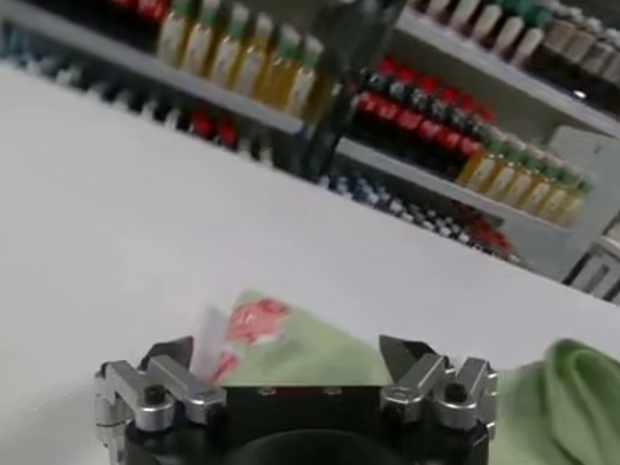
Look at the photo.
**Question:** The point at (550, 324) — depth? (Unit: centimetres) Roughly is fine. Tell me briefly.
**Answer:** The point at (550, 324) is at a depth of 55 cm.

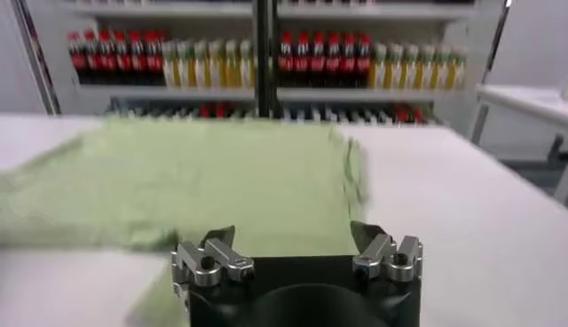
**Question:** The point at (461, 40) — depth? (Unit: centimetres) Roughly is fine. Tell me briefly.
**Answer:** The point at (461, 40) is at a depth of 130 cm.

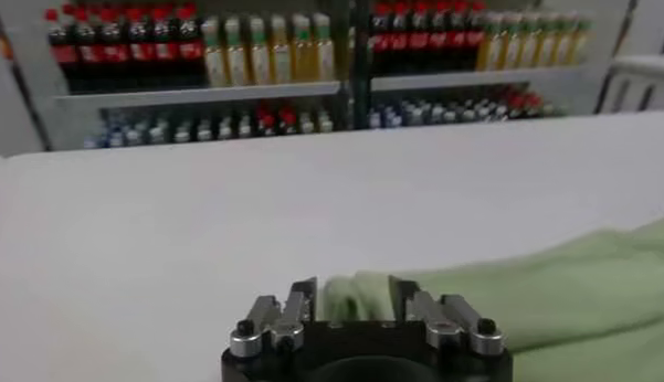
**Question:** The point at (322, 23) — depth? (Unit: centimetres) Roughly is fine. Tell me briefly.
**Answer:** The point at (322, 23) is at a depth of 120 cm.

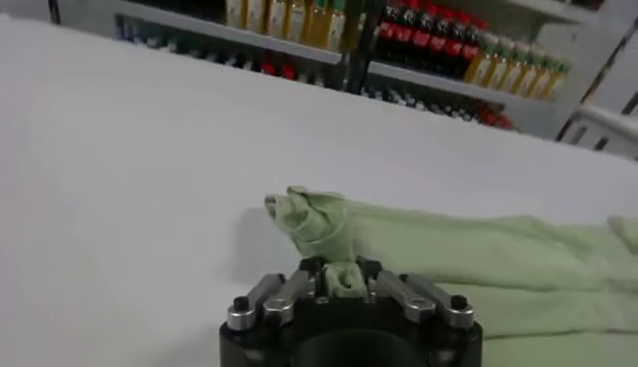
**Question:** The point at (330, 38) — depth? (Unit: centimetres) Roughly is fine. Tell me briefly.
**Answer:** The point at (330, 38) is at a depth of 117 cm.

